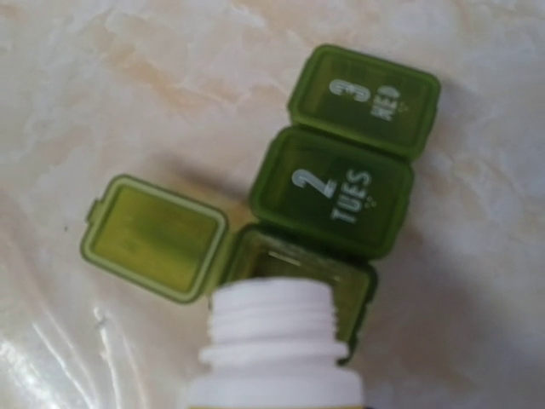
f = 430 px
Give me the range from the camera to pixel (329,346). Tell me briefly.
0.076 m or so.
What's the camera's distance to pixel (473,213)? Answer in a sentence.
I'd estimate 0.132 m.
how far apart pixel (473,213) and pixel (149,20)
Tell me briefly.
approx 0.145 m
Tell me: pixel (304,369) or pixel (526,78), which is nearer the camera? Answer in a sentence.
Pixel (304,369) sits closer.
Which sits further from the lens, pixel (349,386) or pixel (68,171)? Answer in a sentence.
Pixel (68,171) lies farther out.
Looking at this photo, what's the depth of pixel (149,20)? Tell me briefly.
Looks like 0.170 m.
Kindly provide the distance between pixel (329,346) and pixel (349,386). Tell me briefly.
Looks like 0.008 m.
